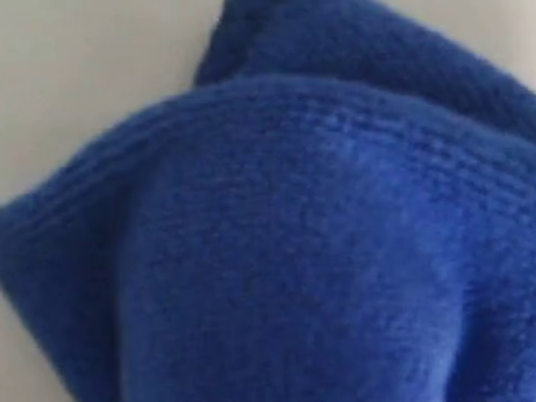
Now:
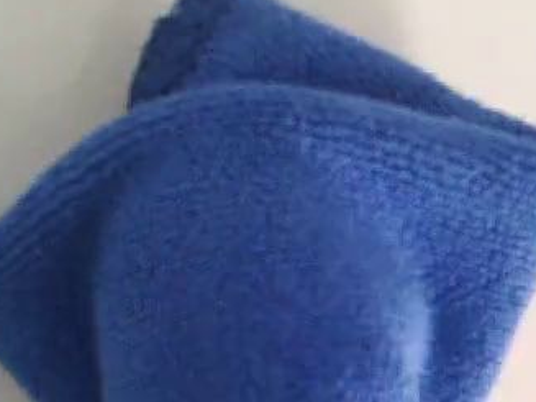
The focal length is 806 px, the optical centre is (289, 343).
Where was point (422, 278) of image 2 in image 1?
moved
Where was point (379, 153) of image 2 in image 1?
moved
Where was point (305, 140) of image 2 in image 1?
moved
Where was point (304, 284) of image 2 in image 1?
moved
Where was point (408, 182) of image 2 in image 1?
moved
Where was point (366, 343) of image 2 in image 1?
moved
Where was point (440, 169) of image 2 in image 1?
moved
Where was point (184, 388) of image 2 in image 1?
moved
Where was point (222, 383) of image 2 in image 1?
moved
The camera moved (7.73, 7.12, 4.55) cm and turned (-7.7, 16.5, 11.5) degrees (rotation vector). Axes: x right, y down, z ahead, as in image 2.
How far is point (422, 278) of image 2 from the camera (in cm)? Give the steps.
In image 1: it moved, so can't triangulate
Depth ≈ 10.2 cm
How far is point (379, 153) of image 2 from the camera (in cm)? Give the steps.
In image 1: it moved, so can't triangulate
Depth ≈ 9.5 cm
